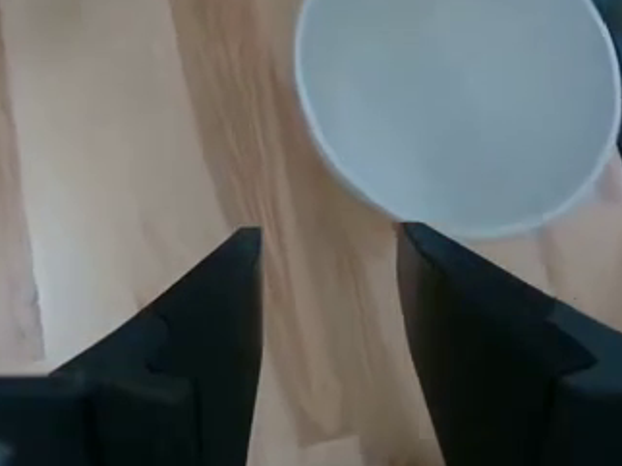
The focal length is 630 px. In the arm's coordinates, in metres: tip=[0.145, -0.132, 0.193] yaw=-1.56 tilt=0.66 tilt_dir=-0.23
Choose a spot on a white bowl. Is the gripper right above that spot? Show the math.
White bowl: at (454, 57)
Going straight down, the gripper lands at: (218, 305)
Gap right in the image ≈ 0.130 m
Gap up in the image ≈ 0.137 m
Image right, in the arm's axes = (cos(yaw), sin(yaw)) = (cos(-1.56), sin(-1.56)) = (0.011, -1.000)
Image up, in the arm's axes = (-sin(yaw), cos(yaw)) = (1.000, 0.011)
Move = gap right * image right + gap up * image up = 0.130 * (0.011, -1.000) + 0.137 * (1.000, 0.011) = (0.138, -0.128) m
New position = tip + move = (0.145, -0.132) + (0.138, -0.128) = (0.283, -0.260) m
Distance to move = sqrt(0.138^2 + (-0.128)^2) = 0.188 m
Lined up (within 0.02 m)? 0.188 >= 0.02, so no
